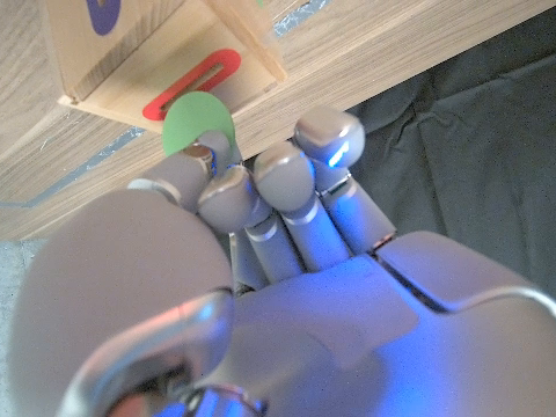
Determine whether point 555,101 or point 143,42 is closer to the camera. Of the two, point 555,101 and point 143,42, the one nearest the camera is point 143,42.
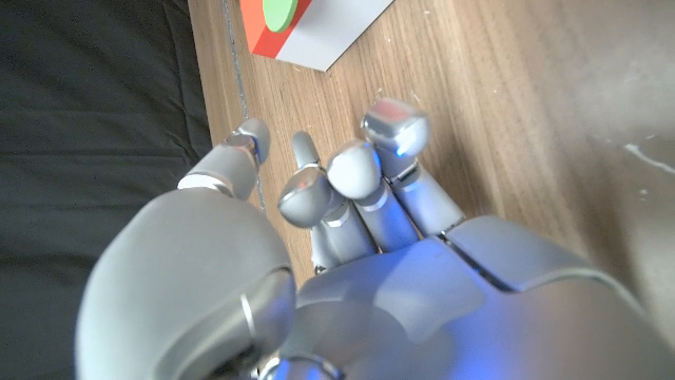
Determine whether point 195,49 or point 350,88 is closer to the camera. Of the two, point 195,49 and point 350,88, the one nearest the camera is point 350,88.
